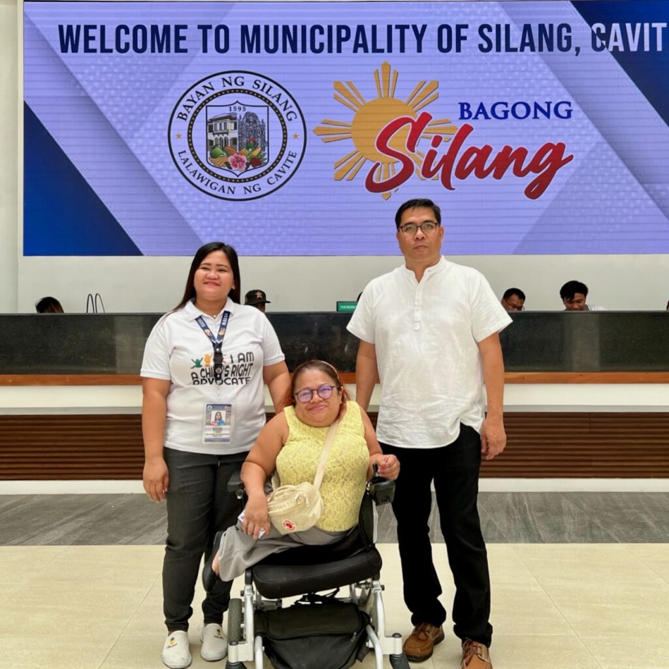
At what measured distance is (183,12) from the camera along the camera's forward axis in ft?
22.4

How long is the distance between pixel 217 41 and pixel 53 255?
2370mm

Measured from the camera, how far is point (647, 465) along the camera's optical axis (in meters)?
4.77

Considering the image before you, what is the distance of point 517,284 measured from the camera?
6.96 meters

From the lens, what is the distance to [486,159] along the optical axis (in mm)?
6852

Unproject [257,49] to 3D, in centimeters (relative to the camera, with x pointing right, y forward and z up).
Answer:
(-67, 683, 248)

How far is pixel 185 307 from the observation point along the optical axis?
2461 millimetres

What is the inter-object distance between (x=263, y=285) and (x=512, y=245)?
222 cm

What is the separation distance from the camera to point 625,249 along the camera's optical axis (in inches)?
270

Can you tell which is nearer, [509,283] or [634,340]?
[634,340]

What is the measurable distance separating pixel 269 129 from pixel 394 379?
498cm

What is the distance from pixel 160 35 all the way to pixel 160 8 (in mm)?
234

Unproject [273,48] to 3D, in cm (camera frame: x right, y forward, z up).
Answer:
(-53, 682, 249)

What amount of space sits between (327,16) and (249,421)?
5312 millimetres

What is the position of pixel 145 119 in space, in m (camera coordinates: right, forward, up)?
(-1.65, 6.86, 1.88)

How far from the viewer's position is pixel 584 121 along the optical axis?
268 inches

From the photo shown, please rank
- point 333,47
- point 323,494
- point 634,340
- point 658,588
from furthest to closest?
1. point 333,47
2. point 634,340
3. point 658,588
4. point 323,494

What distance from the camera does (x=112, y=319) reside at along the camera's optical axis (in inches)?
181

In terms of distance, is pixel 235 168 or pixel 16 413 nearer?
pixel 16 413

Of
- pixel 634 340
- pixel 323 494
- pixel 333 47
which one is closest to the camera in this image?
pixel 323 494

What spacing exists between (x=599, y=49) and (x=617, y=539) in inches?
184

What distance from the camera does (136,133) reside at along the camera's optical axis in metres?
6.86

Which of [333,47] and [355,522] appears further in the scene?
[333,47]
